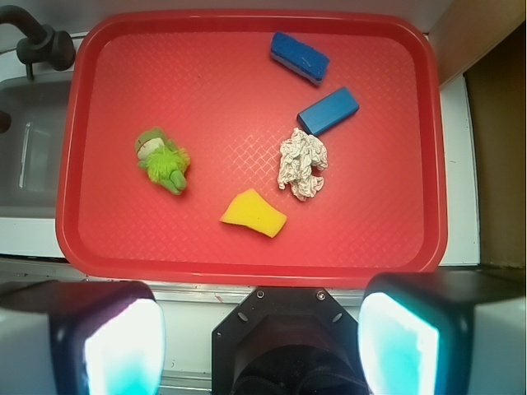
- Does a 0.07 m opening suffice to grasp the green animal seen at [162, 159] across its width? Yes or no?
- Yes
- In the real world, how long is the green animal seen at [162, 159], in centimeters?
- 6.5 cm
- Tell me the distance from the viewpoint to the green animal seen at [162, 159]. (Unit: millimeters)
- 265 mm
